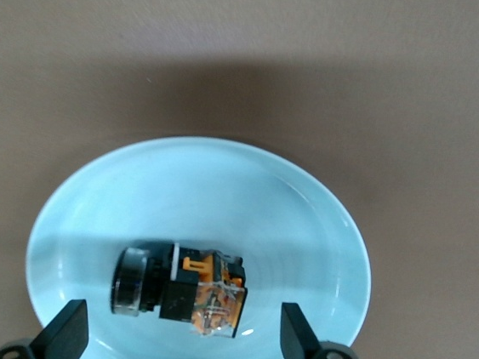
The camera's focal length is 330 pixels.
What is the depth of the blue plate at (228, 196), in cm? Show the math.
Physical span ≈ 18.0 cm
Opposite edges: (26, 264), (368, 264)
Span in the image = 368 - 26 = 342 px
Distance from the camera = focal length × physical span / span in the image = 330 × 18.0 / 342 = 17.4 cm
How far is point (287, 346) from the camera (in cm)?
13.7
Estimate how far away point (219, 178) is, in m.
0.170
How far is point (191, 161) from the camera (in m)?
0.165
